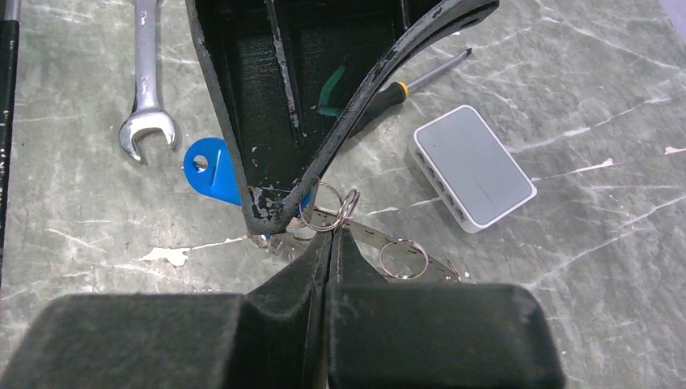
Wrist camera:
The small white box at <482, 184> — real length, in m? About 0.102 metres
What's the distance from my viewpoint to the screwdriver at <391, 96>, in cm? About 32.6 centimetres
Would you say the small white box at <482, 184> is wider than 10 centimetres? No
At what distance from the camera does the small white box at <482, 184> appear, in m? About 0.301 metres
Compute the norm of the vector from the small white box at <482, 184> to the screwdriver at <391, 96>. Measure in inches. About 4.5 inches
